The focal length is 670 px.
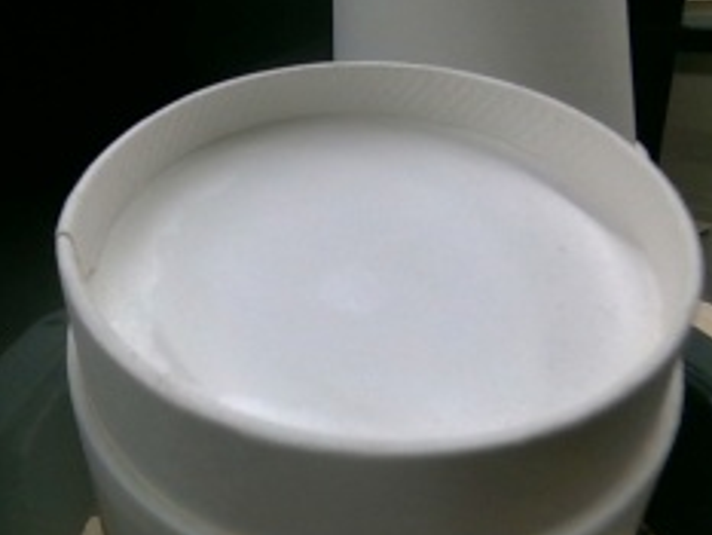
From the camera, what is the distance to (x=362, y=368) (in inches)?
2.65

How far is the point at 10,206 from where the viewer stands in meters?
1.078

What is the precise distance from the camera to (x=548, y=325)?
0.235ft

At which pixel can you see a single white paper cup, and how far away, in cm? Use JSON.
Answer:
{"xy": [365, 346], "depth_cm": 6.9}

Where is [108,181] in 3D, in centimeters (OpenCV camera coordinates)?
(-3.0, -1.0, 7.7)

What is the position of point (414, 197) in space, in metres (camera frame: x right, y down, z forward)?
(0.007, -0.009, 0.085)

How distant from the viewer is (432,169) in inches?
3.51

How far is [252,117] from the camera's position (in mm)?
93

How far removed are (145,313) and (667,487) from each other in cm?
6.9

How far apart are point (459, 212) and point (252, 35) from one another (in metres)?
1.263

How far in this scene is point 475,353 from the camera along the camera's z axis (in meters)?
0.069

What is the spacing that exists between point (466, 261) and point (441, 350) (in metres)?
0.013

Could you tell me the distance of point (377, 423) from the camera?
63 millimetres

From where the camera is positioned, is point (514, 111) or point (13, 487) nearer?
point (13, 487)

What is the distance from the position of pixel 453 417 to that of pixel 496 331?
0.012 metres

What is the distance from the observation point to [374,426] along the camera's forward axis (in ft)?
0.201

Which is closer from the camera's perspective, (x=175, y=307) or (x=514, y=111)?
(x=175, y=307)
